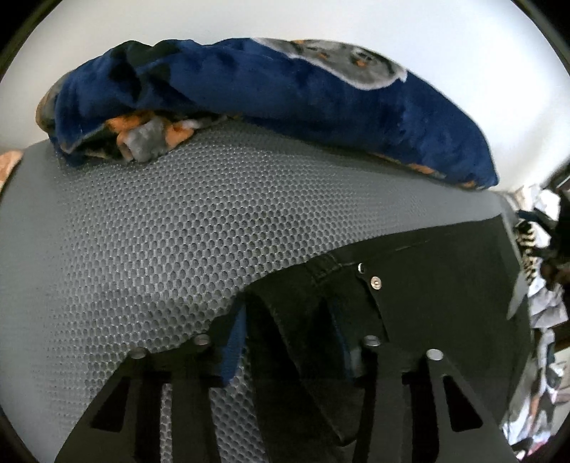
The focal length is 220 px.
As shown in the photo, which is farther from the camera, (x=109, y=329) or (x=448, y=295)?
(x=448, y=295)

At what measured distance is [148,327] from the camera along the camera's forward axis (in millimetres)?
102

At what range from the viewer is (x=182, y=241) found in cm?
12.9

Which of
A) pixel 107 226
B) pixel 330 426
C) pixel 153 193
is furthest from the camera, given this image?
pixel 153 193

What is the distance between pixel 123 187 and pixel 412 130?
0.852 ft

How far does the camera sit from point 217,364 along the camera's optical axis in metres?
0.069

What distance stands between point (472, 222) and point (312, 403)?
37.2 centimetres

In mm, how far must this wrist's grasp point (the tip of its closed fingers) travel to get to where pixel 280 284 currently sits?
16

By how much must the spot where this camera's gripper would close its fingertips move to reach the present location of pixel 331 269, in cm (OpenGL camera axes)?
(2.9, 1.6, -0.5)

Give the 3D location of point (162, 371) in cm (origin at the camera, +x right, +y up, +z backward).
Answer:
(-4.5, -4.9, -6.1)

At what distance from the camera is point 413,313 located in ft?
0.473

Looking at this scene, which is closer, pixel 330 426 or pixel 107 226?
pixel 330 426

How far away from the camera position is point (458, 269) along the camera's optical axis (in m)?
0.191

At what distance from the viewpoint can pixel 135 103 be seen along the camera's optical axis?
10.6 cm

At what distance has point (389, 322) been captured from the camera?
135 mm

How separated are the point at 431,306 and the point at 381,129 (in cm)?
16.4

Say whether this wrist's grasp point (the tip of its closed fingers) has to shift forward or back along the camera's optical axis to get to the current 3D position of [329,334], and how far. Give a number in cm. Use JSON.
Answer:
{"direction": "back", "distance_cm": 2.3}

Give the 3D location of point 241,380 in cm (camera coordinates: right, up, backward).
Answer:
(-2.5, -7.8, -10.2)

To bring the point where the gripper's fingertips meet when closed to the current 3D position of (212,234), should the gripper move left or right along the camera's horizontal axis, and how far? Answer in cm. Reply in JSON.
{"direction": "left", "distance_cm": 4.7}

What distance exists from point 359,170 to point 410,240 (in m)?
0.087

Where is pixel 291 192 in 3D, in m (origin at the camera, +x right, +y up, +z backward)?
(0.005, 0.038, -0.170)

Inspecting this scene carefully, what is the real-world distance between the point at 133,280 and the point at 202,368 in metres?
0.078

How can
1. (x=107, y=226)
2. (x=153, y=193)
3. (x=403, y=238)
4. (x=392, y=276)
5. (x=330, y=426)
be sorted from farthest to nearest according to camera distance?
(x=403, y=238), (x=392, y=276), (x=153, y=193), (x=107, y=226), (x=330, y=426)

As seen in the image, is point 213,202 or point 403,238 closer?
point 213,202

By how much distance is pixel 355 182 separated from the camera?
19.9 cm

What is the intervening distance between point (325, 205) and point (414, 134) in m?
0.127

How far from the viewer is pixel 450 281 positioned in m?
0.176
